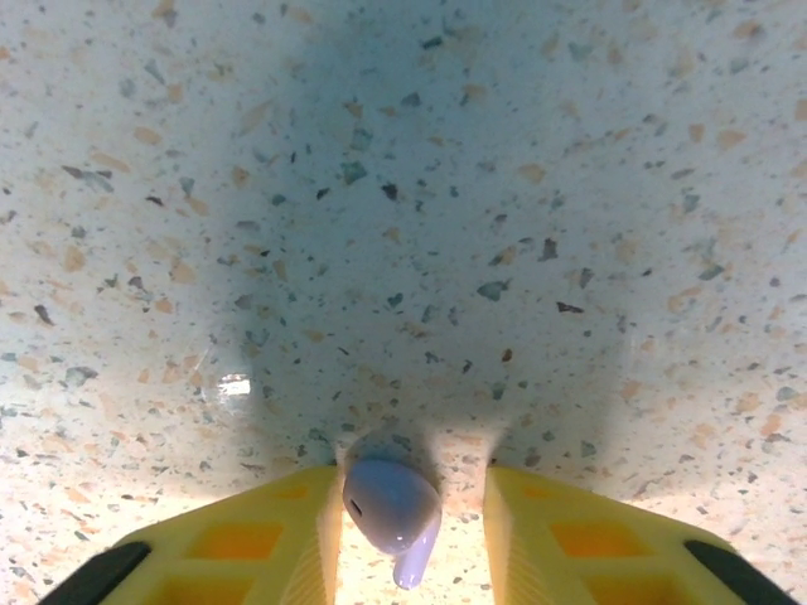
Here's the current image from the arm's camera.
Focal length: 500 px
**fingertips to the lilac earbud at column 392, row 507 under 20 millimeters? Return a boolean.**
True

